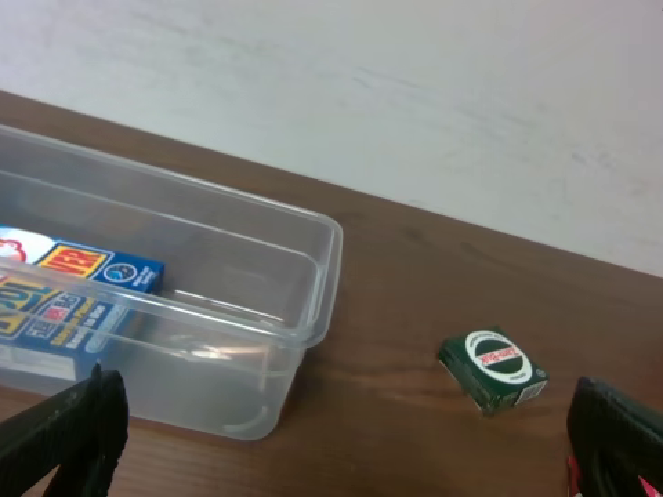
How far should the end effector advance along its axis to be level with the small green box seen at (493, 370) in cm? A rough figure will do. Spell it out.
twenty centimetres
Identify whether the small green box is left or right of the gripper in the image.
right
